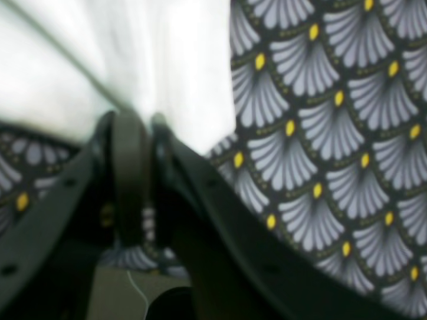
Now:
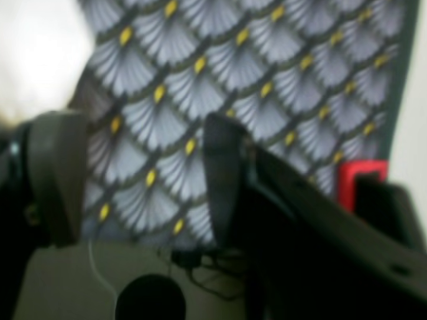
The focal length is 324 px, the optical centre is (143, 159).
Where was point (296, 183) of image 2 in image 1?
on the gripper
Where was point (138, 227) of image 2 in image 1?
hidden
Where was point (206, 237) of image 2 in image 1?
hidden
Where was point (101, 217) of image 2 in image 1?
hidden
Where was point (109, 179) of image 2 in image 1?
hidden
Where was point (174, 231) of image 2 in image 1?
hidden
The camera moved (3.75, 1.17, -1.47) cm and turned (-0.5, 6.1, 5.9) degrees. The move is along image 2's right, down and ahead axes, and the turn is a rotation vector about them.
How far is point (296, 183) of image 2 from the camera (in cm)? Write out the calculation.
In image 1: it moves with the camera, so can't triangulate
Depth ~ 7.7 cm
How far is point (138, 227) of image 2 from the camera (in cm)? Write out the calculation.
In image 1: hidden, so can't triangulate
Depth ~ 15.5 cm
